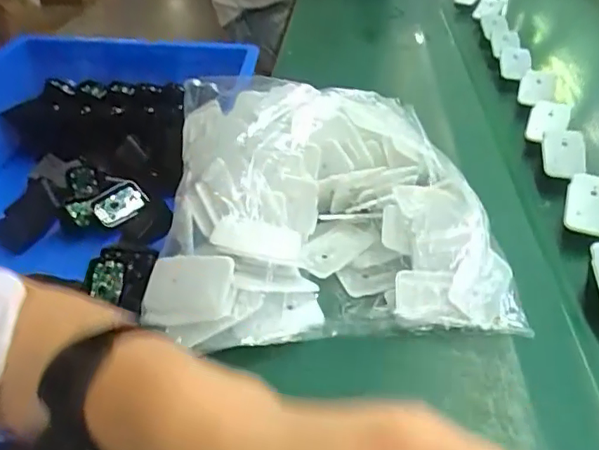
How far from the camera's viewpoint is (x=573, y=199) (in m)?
0.482

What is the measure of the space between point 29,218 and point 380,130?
454 millimetres

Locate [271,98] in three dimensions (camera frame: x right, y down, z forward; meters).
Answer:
(-0.028, -0.127, 0.552)

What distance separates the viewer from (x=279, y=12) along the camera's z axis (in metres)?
1.071

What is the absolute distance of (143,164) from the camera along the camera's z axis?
0.743 meters

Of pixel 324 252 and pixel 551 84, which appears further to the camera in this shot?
pixel 551 84

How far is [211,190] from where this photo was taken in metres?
0.459

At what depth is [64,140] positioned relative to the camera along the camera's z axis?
2.565ft

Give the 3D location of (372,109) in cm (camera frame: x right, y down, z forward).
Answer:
(7.5, -11.8, 55.5)

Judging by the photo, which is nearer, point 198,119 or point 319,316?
point 319,316

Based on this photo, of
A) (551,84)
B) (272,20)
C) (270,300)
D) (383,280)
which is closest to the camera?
(270,300)

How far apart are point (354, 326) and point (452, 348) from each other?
0.243ft

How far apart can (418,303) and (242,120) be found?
239 mm

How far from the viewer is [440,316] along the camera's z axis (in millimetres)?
405

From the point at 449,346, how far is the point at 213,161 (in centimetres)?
25.0

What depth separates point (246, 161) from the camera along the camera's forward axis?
0.477 metres

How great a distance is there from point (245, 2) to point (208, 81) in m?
0.682

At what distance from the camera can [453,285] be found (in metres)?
0.417

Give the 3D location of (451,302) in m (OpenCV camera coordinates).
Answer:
(0.115, 0.059, 0.407)

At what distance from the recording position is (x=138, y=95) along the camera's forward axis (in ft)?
2.683

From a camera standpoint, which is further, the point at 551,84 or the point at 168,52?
the point at 168,52

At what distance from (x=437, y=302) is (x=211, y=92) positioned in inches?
13.30

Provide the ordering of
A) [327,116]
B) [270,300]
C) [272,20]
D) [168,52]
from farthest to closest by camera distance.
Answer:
[272,20]
[168,52]
[327,116]
[270,300]
